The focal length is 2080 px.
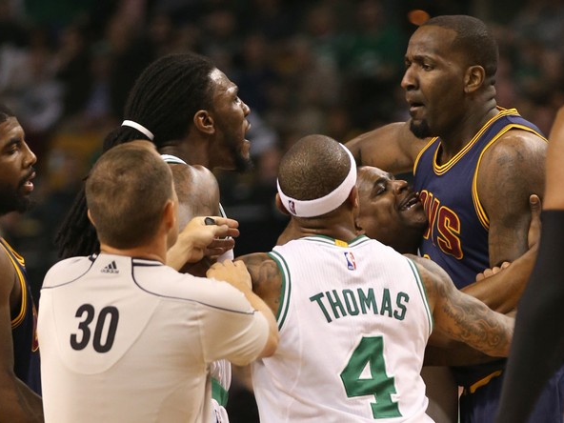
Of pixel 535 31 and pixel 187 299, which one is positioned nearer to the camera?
pixel 187 299

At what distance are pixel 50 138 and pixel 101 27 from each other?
2.27 meters

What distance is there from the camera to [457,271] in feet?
31.6

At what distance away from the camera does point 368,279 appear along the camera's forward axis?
725 cm

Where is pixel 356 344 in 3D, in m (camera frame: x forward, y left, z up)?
(7.15, -0.26, -0.46)

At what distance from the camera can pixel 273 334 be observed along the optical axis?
6777mm

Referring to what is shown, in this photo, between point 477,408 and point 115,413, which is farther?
point 477,408

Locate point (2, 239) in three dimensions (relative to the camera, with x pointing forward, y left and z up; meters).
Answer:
(8.64, 1.16, -0.12)

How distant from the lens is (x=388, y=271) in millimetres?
7312

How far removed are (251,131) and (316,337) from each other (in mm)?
13527

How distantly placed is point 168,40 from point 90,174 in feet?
52.0

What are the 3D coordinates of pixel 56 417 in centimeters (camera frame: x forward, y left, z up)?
(650, 70, -64)

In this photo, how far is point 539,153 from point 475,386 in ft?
3.54

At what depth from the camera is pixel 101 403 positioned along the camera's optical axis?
251 inches

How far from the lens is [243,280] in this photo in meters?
7.04

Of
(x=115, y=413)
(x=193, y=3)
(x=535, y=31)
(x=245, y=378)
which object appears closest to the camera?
(x=115, y=413)

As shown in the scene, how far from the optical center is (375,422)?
7.11 metres

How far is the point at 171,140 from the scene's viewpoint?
890 centimetres

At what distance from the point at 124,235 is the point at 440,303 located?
1469 mm

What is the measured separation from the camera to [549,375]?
16.4 ft

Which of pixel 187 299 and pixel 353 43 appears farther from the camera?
pixel 353 43

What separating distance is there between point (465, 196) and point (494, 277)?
0.94 m

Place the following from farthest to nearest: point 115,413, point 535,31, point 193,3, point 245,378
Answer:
point 193,3, point 535,31, point 245,378, point 115,413
